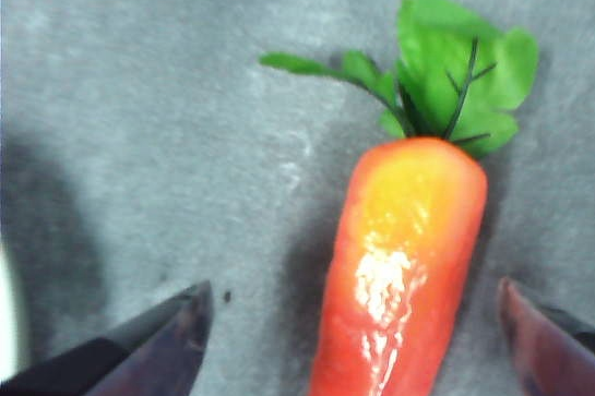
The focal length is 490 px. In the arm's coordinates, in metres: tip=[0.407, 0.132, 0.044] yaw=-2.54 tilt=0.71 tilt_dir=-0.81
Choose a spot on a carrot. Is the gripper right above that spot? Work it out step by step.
Carrot: at (397, 277)
Where the gripper would land: (357, 293)
Error right in the image: about 0.012 m
Error up in the image: about 0.003 m
Image right, in the arm's axes = (cos(yaw), sin(yaw)) = (cos(-2.54), sin(-2.54)) = (-0.824, -0.566)
Image up, in the arm's axes = (-sin(yaw), cos(yaw)) = (0.566, -0.824)
Move = error right * image right + error up * image up = 0.012 * (-0.824, -0.566) + 0.003 * (0.566, -0.824) = (-0.008, -0.009) m
Goal = tip + move = (0.407, 0.132) + (-0.008, -0.009) = (0.399, 0.123) m
Distance to move = sqrt((-0.008)^2 + (-0.009)^2) = 0.012 m
Lined up (within 0.02 m)? 0.012 < 0.02, so yes
